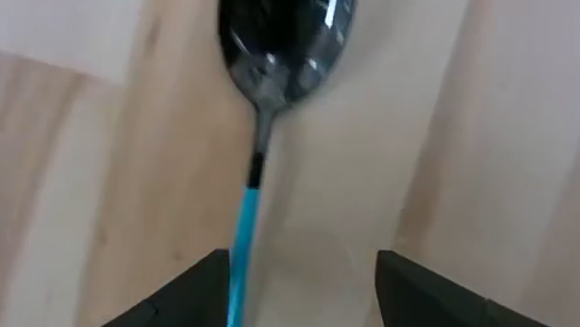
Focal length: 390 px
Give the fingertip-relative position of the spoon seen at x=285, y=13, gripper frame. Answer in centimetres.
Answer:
left 0.6 centimetres / up 6.5 centimetres / forward 0.8 centimetres
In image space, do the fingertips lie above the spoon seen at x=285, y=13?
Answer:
no
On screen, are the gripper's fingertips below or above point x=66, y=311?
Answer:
above
